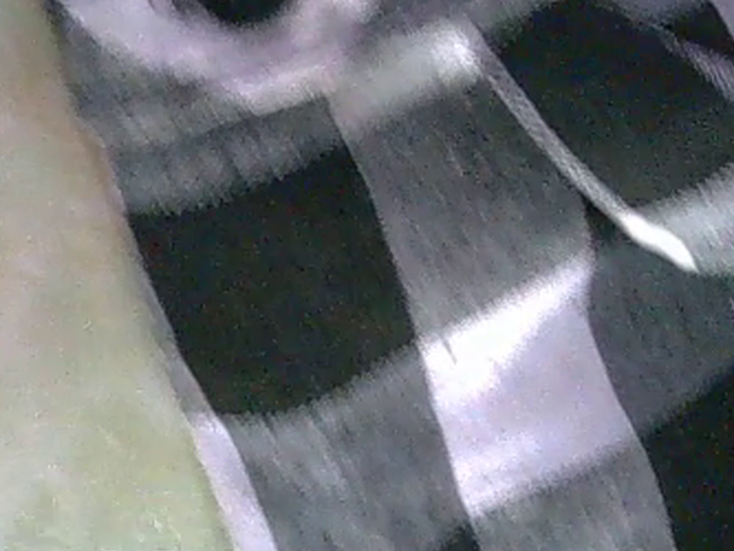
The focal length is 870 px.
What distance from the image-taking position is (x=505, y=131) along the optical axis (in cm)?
13.9

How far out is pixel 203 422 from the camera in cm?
14.9

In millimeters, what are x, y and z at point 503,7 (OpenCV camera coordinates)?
(18, -35, 115)

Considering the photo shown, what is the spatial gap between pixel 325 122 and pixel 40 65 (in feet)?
0.162

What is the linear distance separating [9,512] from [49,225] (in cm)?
5.0

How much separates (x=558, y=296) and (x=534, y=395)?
0.064 feet

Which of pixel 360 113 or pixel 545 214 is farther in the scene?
pixel 545 214

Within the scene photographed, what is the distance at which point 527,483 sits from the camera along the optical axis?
16.5 centimetres

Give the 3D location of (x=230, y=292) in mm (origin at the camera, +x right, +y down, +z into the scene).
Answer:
(-21, 3, 134)

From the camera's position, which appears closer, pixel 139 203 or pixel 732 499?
pixel 139 203

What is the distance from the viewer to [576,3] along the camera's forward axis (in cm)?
12.0

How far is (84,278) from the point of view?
0.483 ft

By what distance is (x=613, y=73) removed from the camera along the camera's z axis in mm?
121

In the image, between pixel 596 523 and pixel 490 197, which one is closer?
pixel 490 197

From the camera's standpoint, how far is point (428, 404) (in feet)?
0.489

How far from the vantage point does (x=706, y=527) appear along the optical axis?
0.570 feet

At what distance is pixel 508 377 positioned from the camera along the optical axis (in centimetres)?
15.5

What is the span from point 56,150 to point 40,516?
64mm

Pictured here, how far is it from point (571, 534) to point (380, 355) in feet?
0.208

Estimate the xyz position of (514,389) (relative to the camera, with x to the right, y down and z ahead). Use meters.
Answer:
(0.027, 0.021, 0.157)

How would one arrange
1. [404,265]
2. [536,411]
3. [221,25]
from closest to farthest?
[221,25] < [404,265] < [536,411]

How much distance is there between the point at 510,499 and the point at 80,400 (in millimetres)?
82

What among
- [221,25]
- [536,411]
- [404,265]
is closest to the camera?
[221,25]
